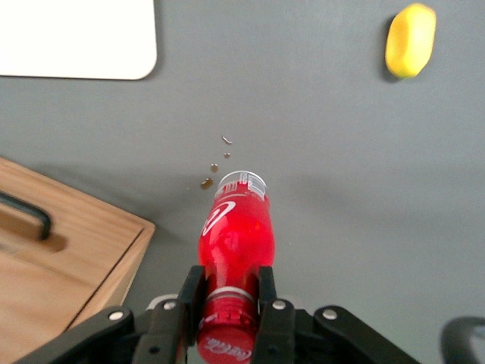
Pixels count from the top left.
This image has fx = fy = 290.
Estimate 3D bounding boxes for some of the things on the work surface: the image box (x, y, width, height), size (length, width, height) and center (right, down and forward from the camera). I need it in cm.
- yellow foam object: [385, 3, 51, 75], [8.0, 4.2, 4.8], [20.8, -17.6, 36.5] cm

